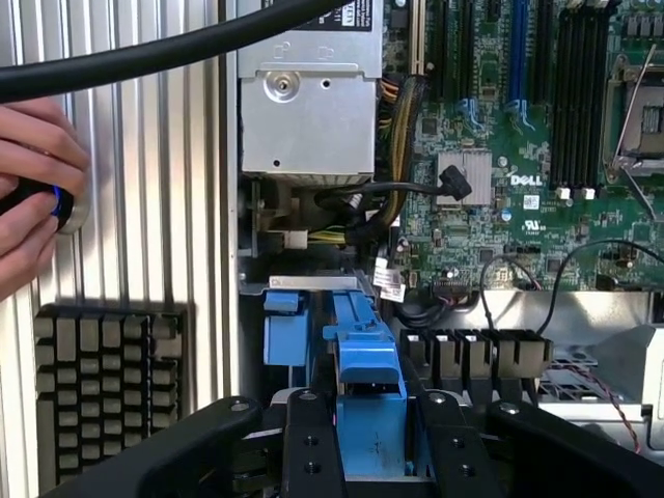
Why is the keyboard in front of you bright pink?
It isn't pink; it's dark, black or grey.

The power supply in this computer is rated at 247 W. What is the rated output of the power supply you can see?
247 W

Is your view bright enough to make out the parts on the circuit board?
Yes, the scene is well lit and the board's parts are easy to make out.

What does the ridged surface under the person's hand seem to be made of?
Metal

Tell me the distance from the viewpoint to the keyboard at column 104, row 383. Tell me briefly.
The z-distance from the camera to the keyboard at column 104, row 383 is 34.2 centimetres.

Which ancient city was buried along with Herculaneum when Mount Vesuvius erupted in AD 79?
Pompeii

